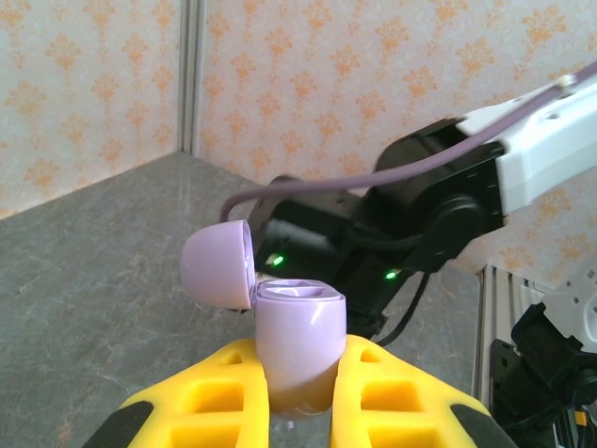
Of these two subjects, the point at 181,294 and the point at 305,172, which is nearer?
the point at 181,294

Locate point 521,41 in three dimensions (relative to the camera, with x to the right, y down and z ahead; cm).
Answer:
(34.0, -27.8, 56.4)

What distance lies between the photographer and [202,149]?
91.1cm

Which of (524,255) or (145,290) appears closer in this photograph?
(145,290)

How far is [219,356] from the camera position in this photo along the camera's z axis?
3.08 inches

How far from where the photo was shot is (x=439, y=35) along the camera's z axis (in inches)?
23.76

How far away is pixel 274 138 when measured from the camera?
0.812m

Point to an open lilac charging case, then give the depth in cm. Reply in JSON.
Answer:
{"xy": [298, 337], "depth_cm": 7.3}

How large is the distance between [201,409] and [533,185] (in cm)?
23.8

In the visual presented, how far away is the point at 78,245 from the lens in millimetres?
542

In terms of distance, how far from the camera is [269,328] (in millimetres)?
75

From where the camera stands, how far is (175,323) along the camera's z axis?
463 millimetres

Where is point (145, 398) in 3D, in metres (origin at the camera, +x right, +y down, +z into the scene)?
(-0.026, 0.030, 0.063)

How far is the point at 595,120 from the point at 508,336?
44.3 centimetres

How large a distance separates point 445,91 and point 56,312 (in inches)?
26.25

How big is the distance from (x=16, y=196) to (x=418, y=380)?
0.711m

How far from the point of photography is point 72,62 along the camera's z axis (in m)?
0.591

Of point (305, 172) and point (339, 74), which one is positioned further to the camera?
point (305, 172)
